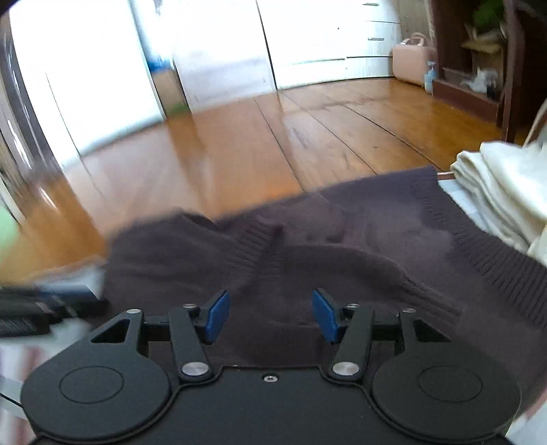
> I want to know how far the spot at pixel [439, 142] is from the spot at pixel [128, 65].
(A) 727 mm
(B) 1553 mm
(B) 1553 mm
> What's the z-distance of the spot at pixel [128, 65] from the camera?
(A) 550 mm
(B) 3904 mm
(C) 2032 mm
(D) 1058 mm
(D) 1058 mm
> how about the spot at pixel [380, 161], is it farther than 230 mm from the camera
(A) No
(B) Yes
(B) Yes
> Does the camera see the spot at pixel [306, 67] from a shorter distance than the spot at pixel [439, 142]?
(A) Yes
(B) No
(B) No
> Answer this for the image: the spot at pixel [300, 35] closer to the camera than the spot at pixel [267, 192]?
(A) No
(B) Yes
(A) No
> From the camera, how far is the spot at pixel [163, 65]?
(A) 1887 mm
(B) 1099 mm
(C) 640 mm
(D) 373 mm
(B) 1099 mm
> How far apart are the spot at pixel [163, 65] and the spot at pixel [380, 161] in real space, point to point?
(A) 653 mm
(B) 316 mm
(C) 1350 mm
(C) 1350 mm
> How much distance lies between the spot at pixel [267, 192] and the spot at pixel [306, 67], point to point?
(A) 1138 mm
(B) 554 mm
(A) 1138 mm
